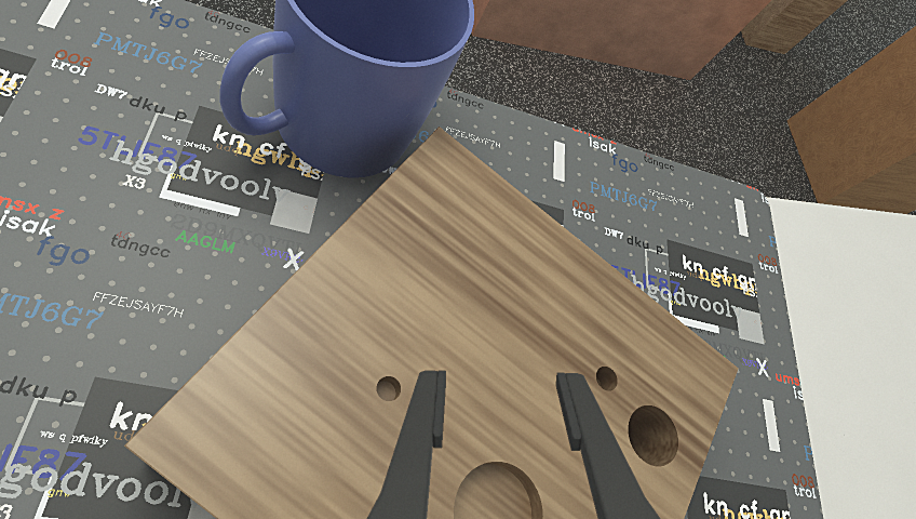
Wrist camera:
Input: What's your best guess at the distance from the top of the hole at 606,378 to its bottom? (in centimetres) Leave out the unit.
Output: 1.6
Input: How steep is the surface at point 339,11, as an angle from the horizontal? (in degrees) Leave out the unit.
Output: 87
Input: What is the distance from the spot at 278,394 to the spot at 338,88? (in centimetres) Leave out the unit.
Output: 14.6
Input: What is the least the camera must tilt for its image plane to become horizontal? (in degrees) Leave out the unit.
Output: 31
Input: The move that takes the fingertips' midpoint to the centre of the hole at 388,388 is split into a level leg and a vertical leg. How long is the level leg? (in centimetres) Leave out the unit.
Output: 2.0
